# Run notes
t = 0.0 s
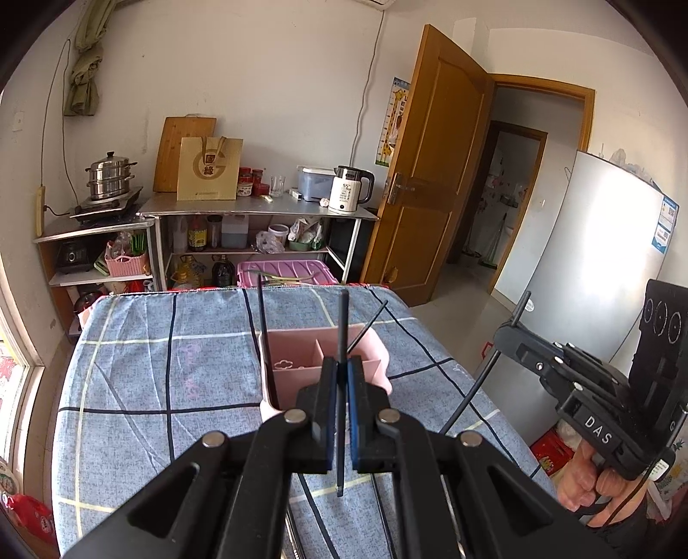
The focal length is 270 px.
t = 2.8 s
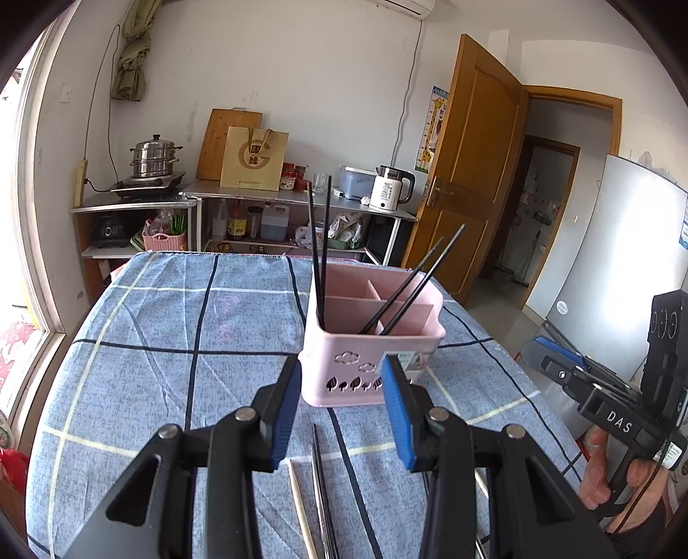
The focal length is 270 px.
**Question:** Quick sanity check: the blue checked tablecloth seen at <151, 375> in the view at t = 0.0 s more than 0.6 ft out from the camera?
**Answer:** yes

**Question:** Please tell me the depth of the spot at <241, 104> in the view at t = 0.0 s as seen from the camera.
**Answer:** about 3.7 ft

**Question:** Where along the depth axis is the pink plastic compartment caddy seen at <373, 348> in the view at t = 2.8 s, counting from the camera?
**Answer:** about 0.9 ft

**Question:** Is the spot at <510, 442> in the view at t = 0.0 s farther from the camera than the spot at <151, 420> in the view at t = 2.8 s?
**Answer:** yes

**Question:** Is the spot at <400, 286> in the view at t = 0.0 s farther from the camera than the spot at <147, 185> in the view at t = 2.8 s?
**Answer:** yes

